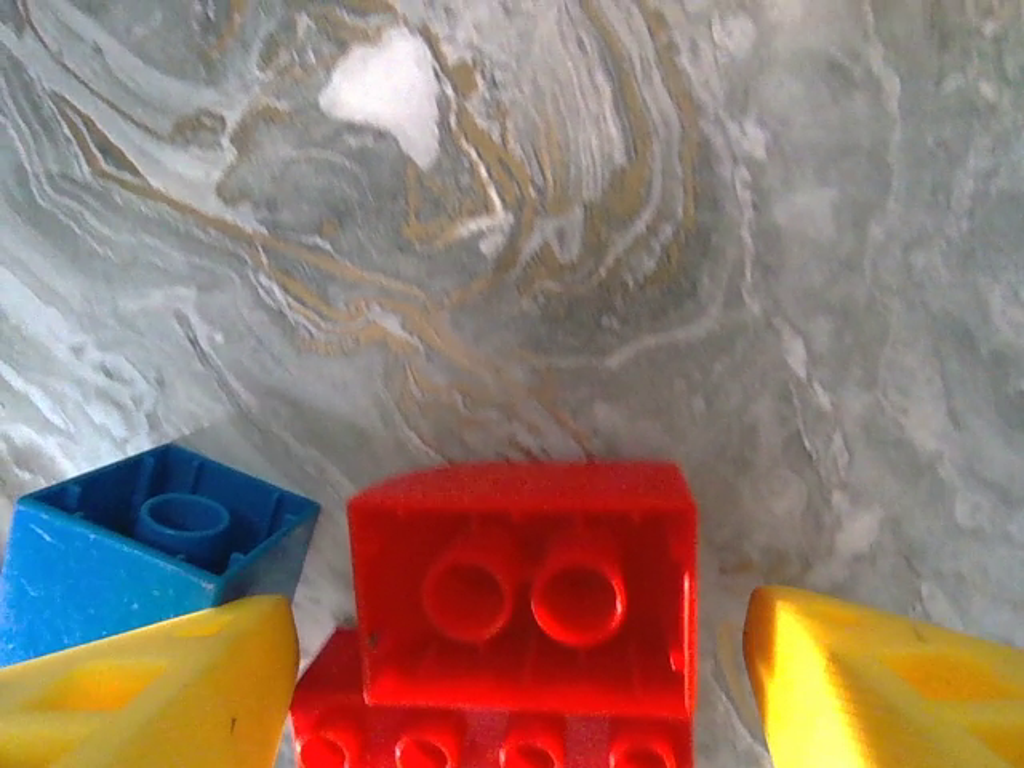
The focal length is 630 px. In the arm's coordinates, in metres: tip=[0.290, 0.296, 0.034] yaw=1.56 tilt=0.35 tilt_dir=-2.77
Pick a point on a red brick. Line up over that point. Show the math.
Red brick: pixel (528, 642)
Going straight down, the gripper lands at: (521, 621)
Gap right in the image ≈ 0.002 m
Gap up in the image ≈ 0.000 m
Image right, in the arm's axes = (cos(yaw), sin(yaw)) = (cos(1.56), sin(1.56)) = (0.011, 1.000)
Image up, in the arm's axes = (-sin(yaw), cos(yaw)) = (-1.000, 0.011)
Move = gap right * image right + gap up * image up = 0.002 * (0.011, 1.000) + 0.000 * (-1.000, 0.011) = (0.000, 0.002) m
Goal = tip + move = (0.290, 0.296) + (0.000, 0.002) = (0.290, 0.298) m
Length of the move = sqrt(0.000^2 + 0.002^2) = 0.002 m
Lined up before the move (within 0.02 m)? 0.002 < 0.02, so yes
